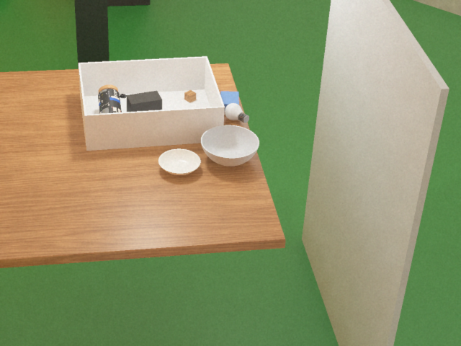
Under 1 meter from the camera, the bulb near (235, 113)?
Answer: No.
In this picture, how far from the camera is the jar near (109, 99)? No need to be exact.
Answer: About 2.8 meters.
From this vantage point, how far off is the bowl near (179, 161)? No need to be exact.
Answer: It's roughly 2.7 meters from the lens.
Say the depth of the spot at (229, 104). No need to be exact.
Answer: Around 2.9 meters.
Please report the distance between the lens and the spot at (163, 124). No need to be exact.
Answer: 2.7 meters or so.
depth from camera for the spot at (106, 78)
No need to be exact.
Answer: I'd say 2.9 meters.
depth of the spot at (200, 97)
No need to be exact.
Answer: The camera is 2.9 meters from the spot at (200, 97).
